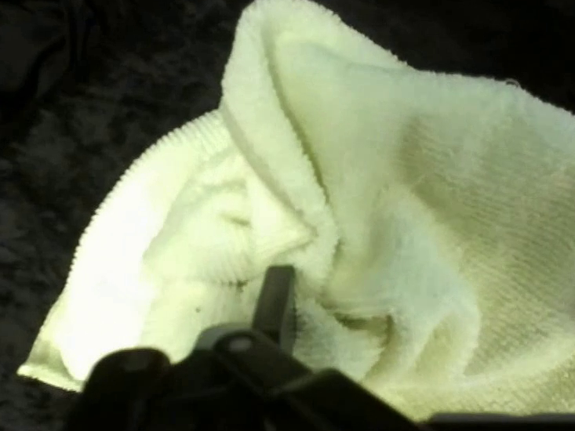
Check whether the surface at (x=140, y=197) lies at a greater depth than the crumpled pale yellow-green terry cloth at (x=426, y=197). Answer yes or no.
yes
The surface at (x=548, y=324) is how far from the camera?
14.7 cm
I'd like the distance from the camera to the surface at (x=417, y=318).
14.3 cm
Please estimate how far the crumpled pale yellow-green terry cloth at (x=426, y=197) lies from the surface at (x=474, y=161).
1.5 cm
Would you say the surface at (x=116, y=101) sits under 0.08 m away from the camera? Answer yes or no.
no
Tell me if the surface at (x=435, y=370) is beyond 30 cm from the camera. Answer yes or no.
no
